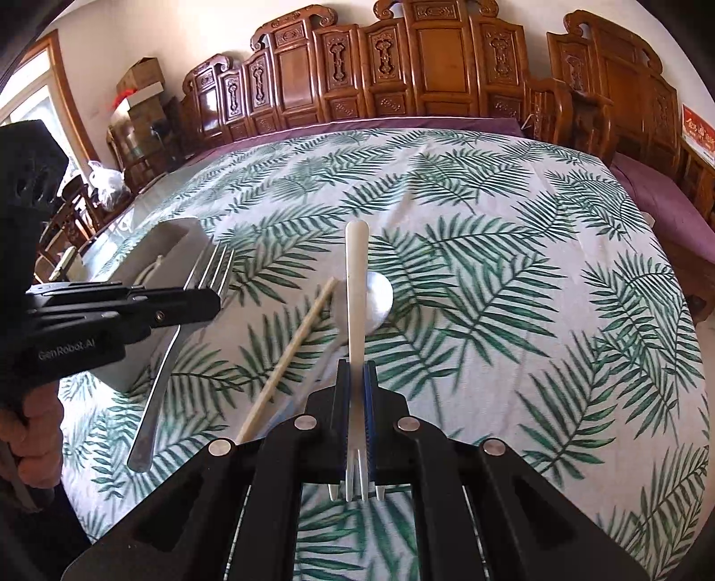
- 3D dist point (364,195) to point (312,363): 22 centimeters
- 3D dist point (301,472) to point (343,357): 12 centimeters
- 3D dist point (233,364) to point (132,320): 11 centimeters
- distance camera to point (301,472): 6 centimeters
